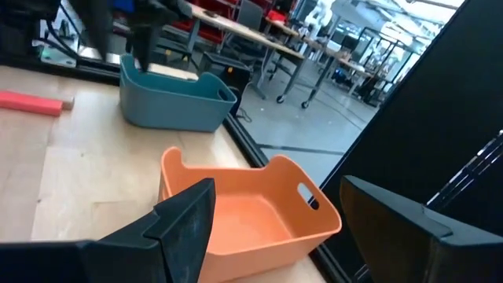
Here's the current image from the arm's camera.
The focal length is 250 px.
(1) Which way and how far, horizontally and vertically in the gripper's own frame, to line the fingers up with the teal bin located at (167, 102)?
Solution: left by 15.1 cm, then down by 2.8 cm
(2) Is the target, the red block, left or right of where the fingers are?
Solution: left
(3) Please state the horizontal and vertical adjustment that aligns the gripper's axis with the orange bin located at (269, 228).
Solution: right by 1.3 cm, then down by 18.1 cm
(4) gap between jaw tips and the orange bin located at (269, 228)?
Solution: about 26.6 cm
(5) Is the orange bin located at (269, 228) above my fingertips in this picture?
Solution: no
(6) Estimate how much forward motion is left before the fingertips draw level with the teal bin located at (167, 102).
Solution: about 31.3 cm
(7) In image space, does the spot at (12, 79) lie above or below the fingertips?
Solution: above
